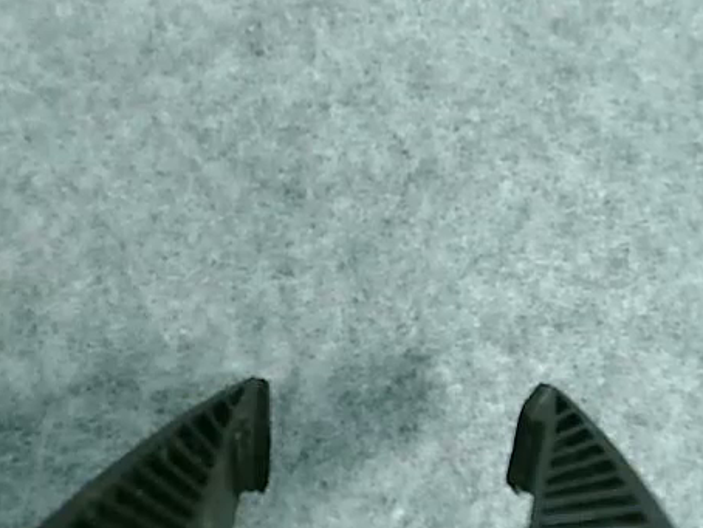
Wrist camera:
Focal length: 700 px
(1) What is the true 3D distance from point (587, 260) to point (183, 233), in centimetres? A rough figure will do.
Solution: 9
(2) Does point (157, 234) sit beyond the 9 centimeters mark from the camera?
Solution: yes
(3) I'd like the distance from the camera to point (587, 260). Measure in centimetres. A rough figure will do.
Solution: 16
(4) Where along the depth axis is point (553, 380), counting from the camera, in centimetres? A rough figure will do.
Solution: 15
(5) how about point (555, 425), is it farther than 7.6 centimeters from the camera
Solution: yes
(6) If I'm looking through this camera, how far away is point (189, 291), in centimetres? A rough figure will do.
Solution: 14
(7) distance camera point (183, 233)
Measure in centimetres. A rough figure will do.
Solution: 14
